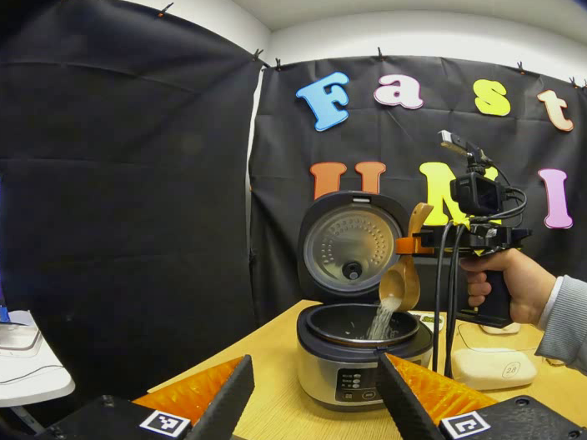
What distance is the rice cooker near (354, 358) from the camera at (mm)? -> about 291 mm
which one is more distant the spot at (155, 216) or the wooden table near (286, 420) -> the spot at (155, 216)
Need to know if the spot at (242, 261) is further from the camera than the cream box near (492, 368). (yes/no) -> yes
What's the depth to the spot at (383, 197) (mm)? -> about 440 mm
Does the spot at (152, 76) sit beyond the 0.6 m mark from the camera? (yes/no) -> yes
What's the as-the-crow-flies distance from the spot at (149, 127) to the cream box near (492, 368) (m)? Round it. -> about 1.19 m
